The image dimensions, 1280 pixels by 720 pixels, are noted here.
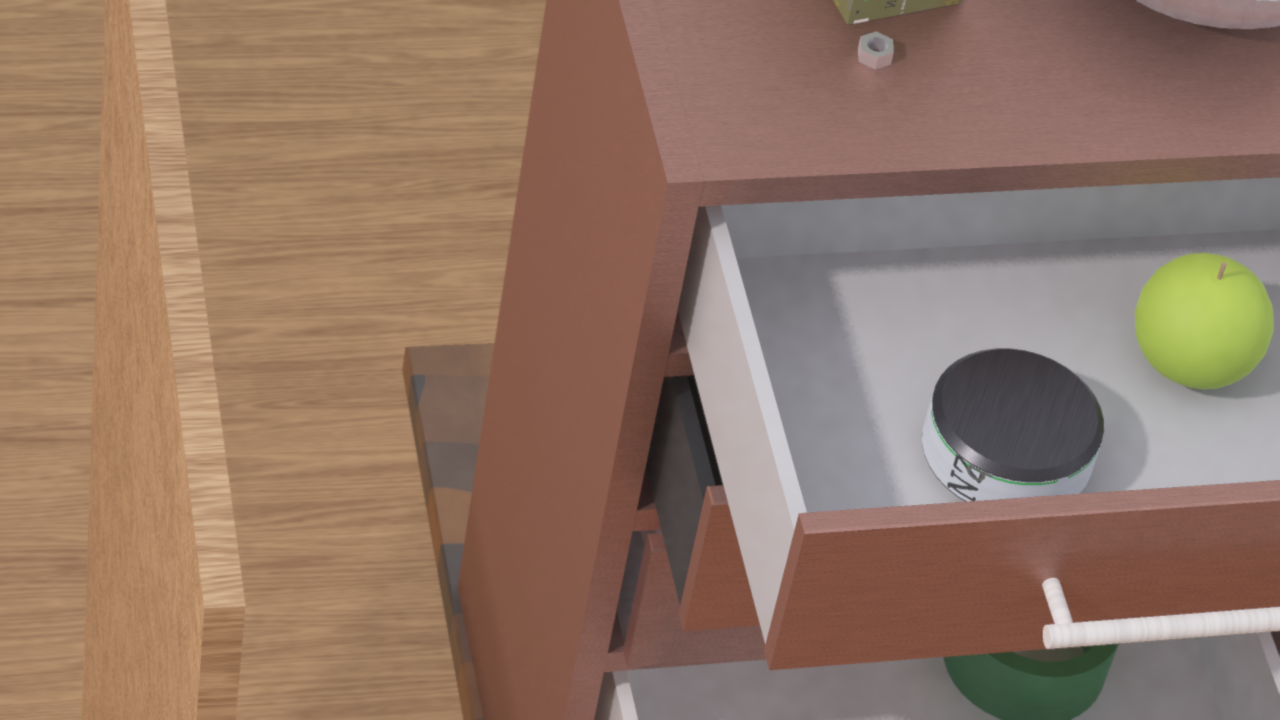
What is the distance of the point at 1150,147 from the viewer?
1.84 metres

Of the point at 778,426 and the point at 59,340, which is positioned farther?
the point at 59,340

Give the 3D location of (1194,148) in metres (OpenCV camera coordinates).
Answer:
(0.270, -0.103, 1.842)

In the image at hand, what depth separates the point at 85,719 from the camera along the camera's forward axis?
277.4cm

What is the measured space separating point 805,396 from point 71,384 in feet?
6.29

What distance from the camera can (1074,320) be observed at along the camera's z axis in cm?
192.2

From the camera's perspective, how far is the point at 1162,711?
2.23 m

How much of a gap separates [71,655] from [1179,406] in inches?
69.83

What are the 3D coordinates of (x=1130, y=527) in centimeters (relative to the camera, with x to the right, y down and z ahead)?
(22.3, 7.6, 171.8)

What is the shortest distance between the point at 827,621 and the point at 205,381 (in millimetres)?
381

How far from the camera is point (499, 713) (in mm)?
2291

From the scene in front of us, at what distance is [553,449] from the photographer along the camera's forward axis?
2082 millimetres

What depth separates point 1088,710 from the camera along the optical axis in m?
2.23

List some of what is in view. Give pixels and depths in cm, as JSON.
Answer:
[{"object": "nut", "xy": [878, 45], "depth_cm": 185.6}]

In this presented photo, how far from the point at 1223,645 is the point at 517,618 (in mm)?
417

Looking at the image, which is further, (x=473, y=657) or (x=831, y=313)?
(x=473, y=657)

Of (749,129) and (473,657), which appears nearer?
(749,129)

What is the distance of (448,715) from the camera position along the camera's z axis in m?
3.47
